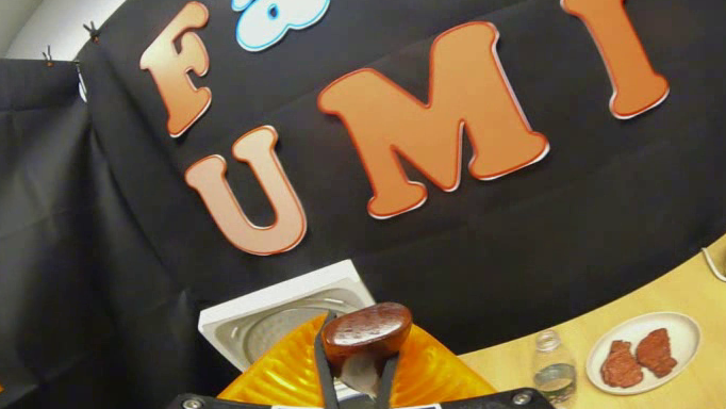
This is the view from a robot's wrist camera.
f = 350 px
Guess how far the bottle at <555, 370> is from the lens.
=> 32.6 cm
What's the distance from my viewpoint to the spot at <390, 362>?
=> 10.3 cm
I want the one farther from the camera, the spot at <474, 59> or the spot at <104, 234>.
=> the spot at <104, 234>
